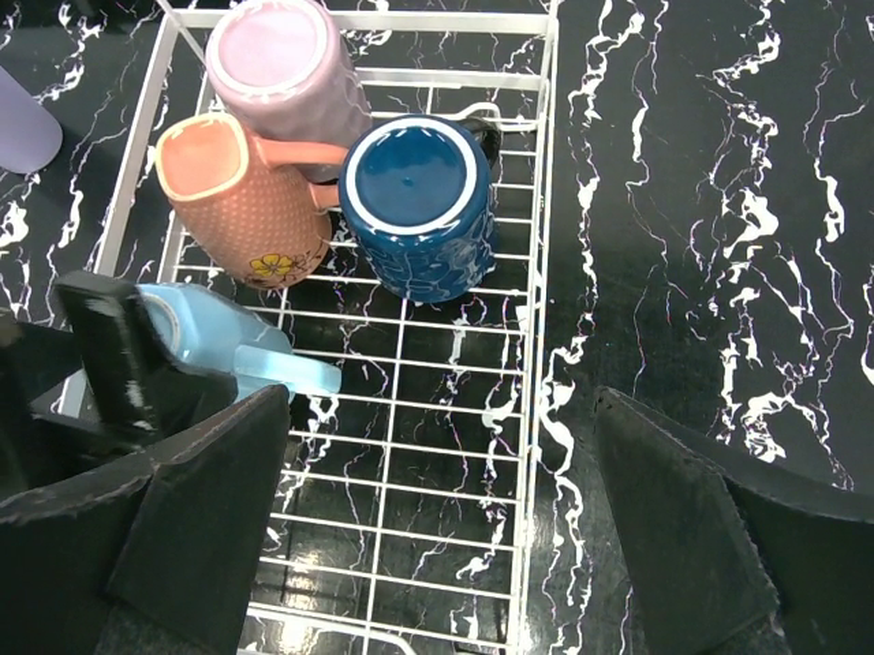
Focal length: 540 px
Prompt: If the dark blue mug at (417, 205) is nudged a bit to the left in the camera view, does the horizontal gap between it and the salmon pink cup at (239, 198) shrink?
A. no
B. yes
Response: B

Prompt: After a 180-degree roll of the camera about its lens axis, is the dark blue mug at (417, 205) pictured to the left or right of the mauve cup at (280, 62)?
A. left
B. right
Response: A

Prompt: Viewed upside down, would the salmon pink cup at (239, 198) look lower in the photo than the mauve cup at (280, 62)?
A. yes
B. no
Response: B

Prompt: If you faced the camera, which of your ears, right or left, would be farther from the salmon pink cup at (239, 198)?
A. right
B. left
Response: B

